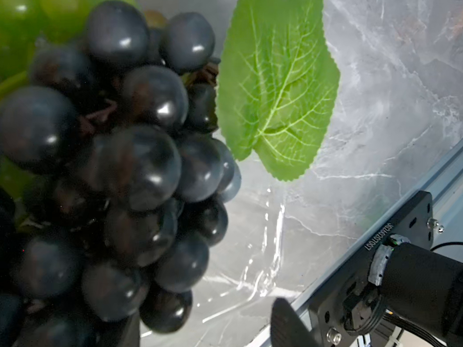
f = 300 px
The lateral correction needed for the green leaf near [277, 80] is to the right.
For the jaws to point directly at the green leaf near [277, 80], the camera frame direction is up.
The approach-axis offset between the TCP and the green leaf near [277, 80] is 4.6 centimetres.
